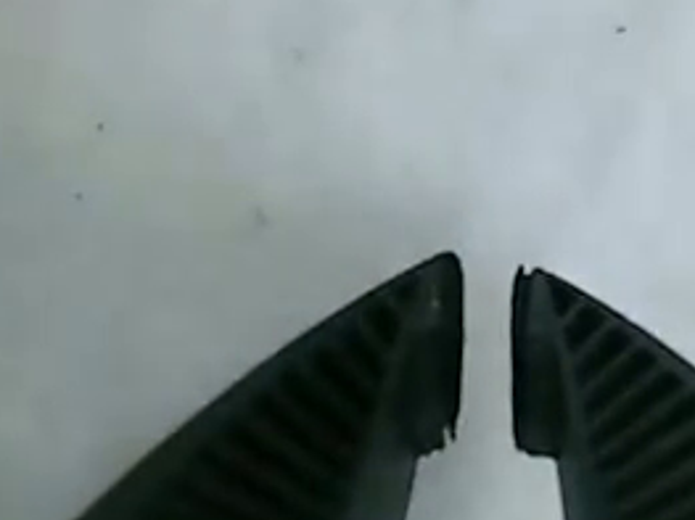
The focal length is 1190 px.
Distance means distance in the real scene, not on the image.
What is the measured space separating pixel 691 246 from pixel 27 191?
96 millimetres

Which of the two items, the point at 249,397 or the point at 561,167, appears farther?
the point at 561,167

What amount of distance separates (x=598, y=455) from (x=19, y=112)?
107 mm

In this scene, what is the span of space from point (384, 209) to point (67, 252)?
0.045 m

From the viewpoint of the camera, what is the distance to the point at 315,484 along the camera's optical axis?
0.354 ft

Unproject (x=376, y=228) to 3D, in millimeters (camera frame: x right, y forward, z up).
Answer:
(4, 176, 5)

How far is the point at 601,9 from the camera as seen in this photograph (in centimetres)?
17.6

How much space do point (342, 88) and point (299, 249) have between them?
2.4 centimetres

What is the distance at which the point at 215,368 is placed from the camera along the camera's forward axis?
0.177 metres

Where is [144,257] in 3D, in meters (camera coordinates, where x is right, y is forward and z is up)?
(-0.028, 0.178, 0.001)

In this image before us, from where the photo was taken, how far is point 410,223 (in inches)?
6.94

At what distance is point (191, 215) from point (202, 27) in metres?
0.027

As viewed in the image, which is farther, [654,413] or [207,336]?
[207,336]

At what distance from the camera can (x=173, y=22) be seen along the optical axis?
0.179 m

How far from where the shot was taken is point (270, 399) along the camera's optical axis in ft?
0.389

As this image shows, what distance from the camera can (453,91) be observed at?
0.176 m

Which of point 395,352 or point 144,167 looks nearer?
point 395,352

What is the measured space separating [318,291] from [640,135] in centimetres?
5.3

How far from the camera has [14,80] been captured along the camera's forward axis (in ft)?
0.589

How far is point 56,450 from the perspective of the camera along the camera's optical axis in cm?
17.7

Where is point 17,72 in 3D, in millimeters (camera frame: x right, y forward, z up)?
(-46, 180, 27)
